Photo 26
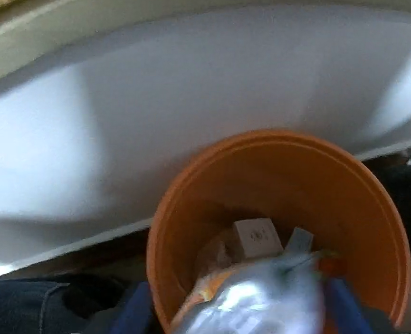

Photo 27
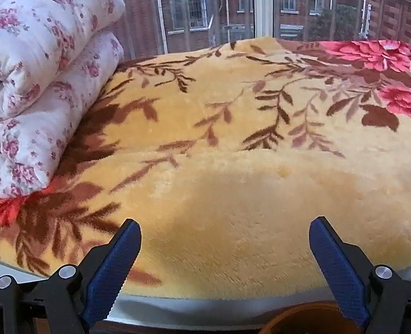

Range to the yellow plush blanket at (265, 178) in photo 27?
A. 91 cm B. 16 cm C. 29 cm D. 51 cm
C
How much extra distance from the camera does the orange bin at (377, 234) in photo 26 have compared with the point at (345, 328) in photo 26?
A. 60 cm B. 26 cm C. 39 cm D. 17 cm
D
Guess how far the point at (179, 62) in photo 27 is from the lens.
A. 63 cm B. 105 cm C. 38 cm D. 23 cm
A
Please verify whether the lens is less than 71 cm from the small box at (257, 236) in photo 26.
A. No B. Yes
B
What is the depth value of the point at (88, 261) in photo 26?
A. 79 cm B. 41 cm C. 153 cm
B
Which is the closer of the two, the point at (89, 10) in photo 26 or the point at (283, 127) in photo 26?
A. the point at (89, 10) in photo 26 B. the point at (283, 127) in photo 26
A
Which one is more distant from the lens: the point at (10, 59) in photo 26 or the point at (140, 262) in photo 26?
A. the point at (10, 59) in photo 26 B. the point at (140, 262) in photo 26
B
